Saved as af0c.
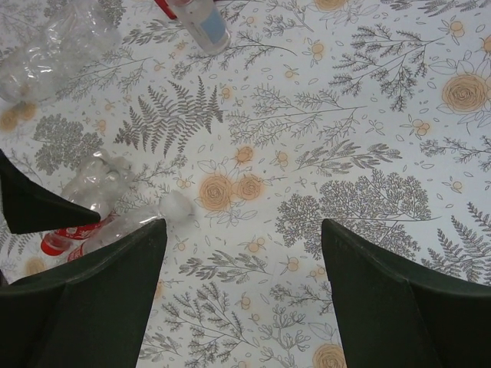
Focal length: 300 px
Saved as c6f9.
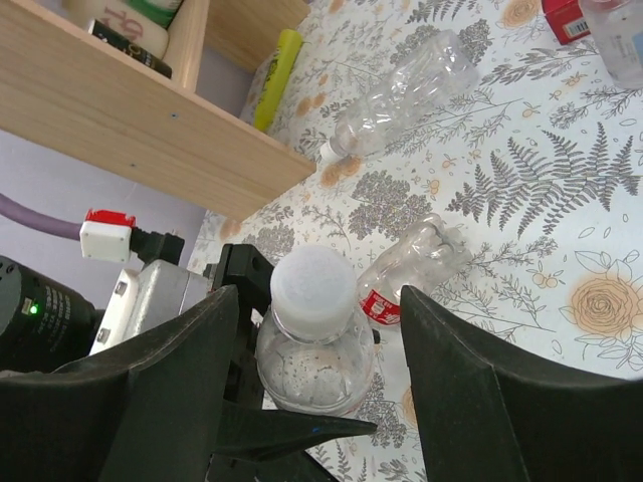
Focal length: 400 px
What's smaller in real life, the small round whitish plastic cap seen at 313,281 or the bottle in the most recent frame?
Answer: small round whitish plastic cap
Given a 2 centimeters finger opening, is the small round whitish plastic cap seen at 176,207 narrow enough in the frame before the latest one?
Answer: no
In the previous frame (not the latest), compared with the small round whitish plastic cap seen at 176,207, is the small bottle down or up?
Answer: up
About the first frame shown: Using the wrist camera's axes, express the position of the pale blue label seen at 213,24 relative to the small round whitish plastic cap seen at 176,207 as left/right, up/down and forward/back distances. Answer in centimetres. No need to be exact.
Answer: 5 right, 20 up, 3 back
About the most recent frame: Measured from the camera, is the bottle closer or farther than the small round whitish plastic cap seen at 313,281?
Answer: farther
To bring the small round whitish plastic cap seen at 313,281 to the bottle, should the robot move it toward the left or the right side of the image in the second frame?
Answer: right
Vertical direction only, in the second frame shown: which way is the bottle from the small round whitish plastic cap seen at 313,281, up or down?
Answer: up
